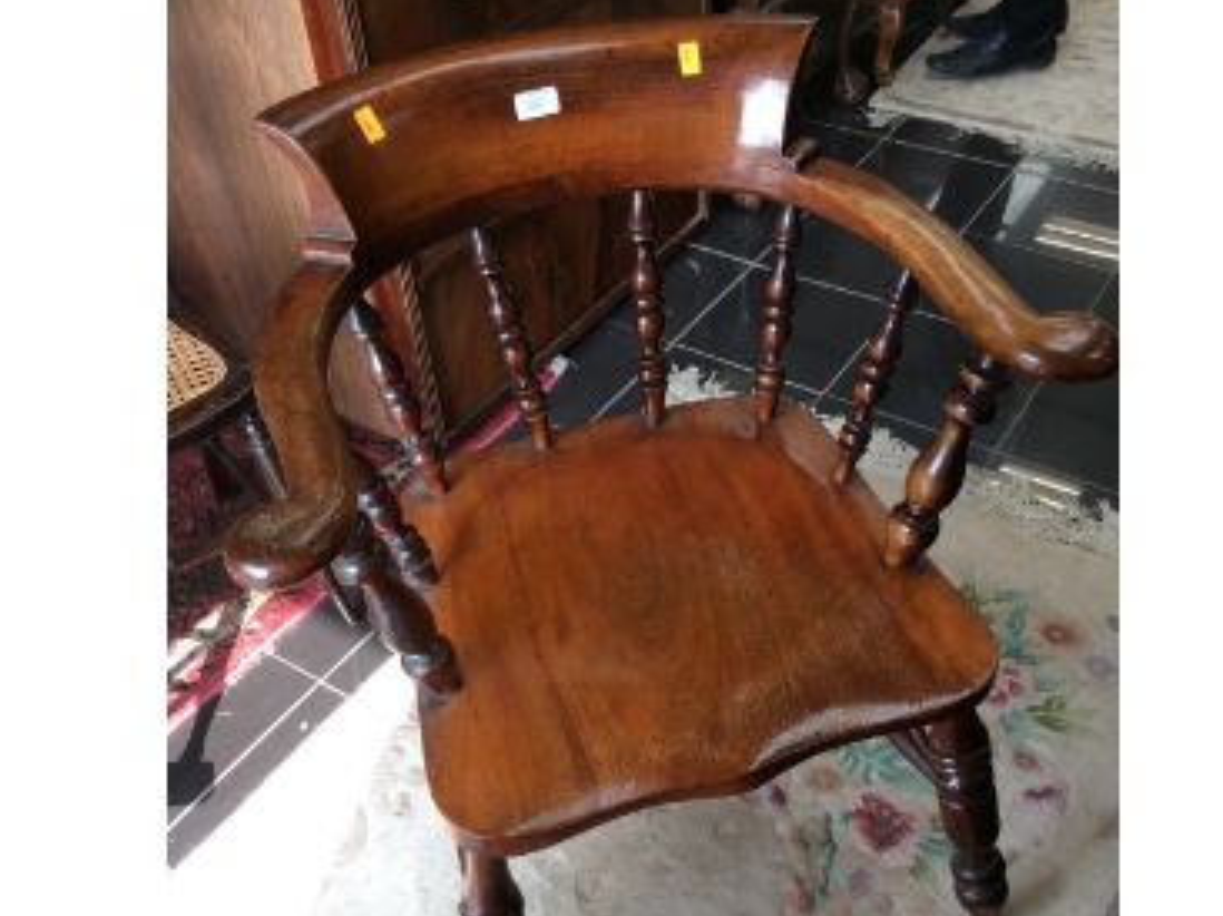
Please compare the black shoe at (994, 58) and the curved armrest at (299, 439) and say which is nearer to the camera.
curved armrest
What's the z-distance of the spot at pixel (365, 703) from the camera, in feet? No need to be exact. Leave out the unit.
7
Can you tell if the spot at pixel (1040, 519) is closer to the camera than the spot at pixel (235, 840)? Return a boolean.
False
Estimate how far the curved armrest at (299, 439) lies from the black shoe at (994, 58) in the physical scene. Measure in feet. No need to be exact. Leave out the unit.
9
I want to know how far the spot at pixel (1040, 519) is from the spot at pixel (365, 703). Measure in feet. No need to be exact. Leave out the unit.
3
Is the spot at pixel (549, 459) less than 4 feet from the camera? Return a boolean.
False
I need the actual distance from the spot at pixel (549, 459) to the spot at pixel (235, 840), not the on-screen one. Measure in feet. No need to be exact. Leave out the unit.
2
